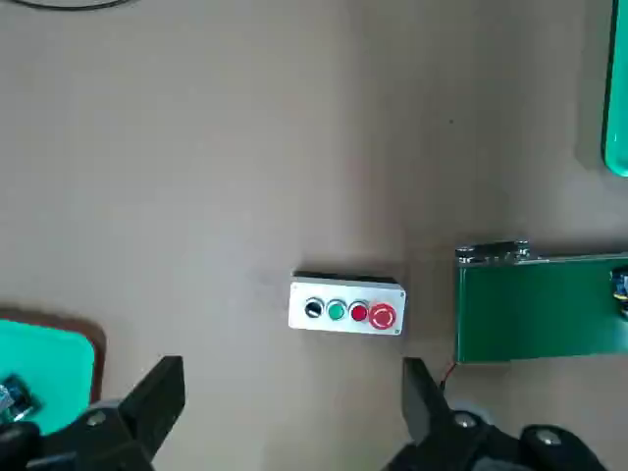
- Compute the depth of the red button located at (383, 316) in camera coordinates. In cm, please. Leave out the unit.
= 54.4
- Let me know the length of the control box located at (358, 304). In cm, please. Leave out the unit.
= 16.9
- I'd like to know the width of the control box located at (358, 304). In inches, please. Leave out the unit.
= 3.1
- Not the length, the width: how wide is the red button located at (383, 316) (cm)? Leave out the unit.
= 3.8
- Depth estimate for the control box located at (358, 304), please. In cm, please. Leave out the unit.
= 55.3
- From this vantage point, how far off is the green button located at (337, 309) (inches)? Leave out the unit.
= 21.7
